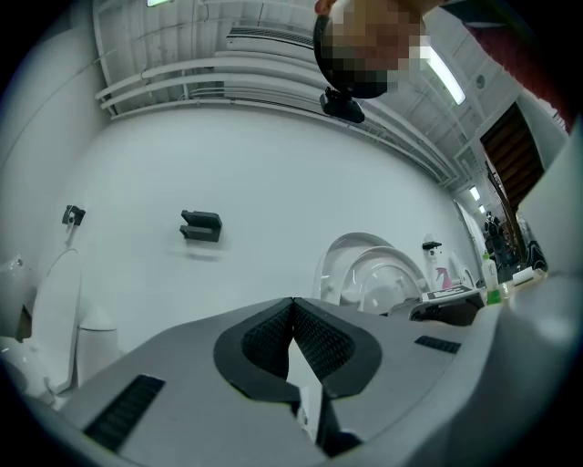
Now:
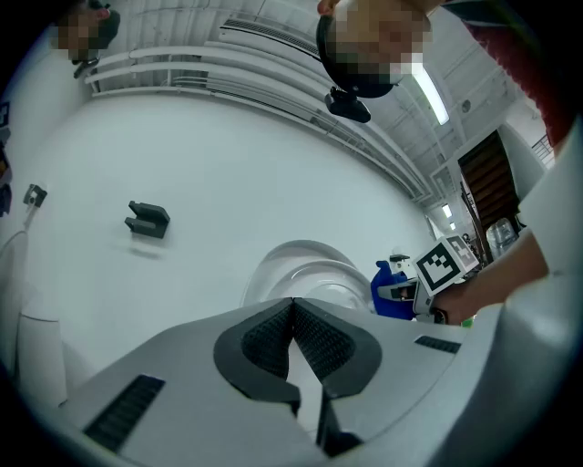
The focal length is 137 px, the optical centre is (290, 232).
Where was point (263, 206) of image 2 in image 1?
[304, 205]
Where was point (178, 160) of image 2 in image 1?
[218, 169]
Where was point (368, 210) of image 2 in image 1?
[398, 199]
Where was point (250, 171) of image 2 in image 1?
[286, 172]
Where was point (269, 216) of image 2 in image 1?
[311, 214]
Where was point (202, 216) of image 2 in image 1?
[252, 219]
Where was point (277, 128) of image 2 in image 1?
[300, 127]
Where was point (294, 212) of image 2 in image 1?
[332, 207]
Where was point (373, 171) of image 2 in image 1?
[397, 159]
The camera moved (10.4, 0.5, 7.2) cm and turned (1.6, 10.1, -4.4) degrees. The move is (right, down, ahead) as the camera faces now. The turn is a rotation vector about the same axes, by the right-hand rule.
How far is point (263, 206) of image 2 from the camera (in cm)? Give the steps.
Match in image 1: (304, 205)
Lens distortion: small
Corrected for the turn = (304, 205) rotated by (-1.6, -10.1, 4.4) degrees = (282, 209)
Shift in x = 282 - 263 = 19 px
Pixels from centre = 282 - 290 = -8 px
Depth = (focal length * move right - pixels from centre * move ahead) / shift = (137 * 10.4 - (-8) * 7.2) / 19 = (1424.8 - (-57.6)) / 19 = 1482.4 / 19 = 78.0 cm
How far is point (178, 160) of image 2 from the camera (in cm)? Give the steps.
Match in image 1: (218, 169)
Lens distortion: too large to triangulate
Depth ~ 64.9 cm
